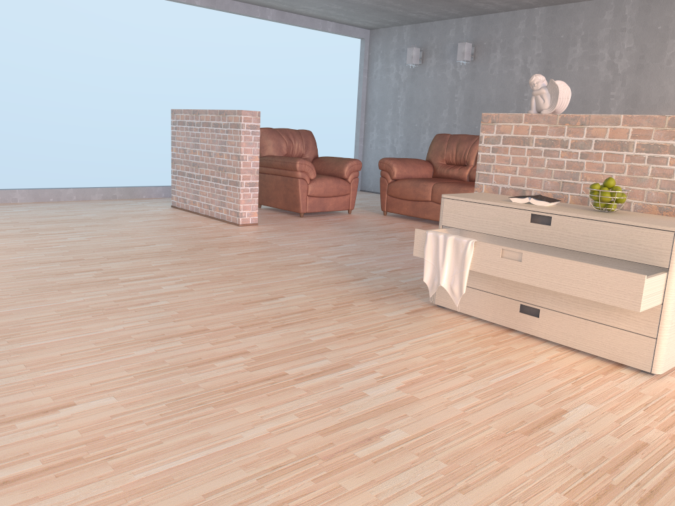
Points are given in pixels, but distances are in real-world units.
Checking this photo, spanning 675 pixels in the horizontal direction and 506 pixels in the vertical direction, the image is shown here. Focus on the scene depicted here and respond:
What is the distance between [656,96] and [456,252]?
454 cm

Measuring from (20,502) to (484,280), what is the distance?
2.18 meters

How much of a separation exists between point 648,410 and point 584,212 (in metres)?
0.91

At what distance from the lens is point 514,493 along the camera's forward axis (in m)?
1.53

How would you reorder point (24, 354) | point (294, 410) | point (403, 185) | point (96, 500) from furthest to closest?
point (403, 185), point (24, 354), point (294, 410), point (96, 500)

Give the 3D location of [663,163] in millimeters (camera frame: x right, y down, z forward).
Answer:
(1489, -411, 2670)

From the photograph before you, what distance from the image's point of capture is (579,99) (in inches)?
261

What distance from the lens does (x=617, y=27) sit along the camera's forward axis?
6.25 metres

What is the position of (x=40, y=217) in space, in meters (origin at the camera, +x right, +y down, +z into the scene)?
(-2.72, -0.32, 5.35)

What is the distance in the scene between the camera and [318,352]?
7.99 feet

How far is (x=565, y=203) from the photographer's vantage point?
293 cm

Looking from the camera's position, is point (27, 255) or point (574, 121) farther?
point (27, 255)

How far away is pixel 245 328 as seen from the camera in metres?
2.68

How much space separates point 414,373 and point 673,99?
17.0 ft

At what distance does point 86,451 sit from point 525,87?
6.75 metres

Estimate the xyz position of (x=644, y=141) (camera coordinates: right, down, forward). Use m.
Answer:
(1.43, -0.52, 2.72)

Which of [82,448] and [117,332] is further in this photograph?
[117,332]

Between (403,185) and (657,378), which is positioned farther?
(403,185)

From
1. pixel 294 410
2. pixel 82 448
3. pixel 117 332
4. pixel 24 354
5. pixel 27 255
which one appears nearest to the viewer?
pixel 82 448

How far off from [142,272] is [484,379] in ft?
7.36

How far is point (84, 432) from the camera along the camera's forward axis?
1718mm

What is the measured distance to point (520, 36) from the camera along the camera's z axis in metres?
7.10

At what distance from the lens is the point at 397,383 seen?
7.14ft
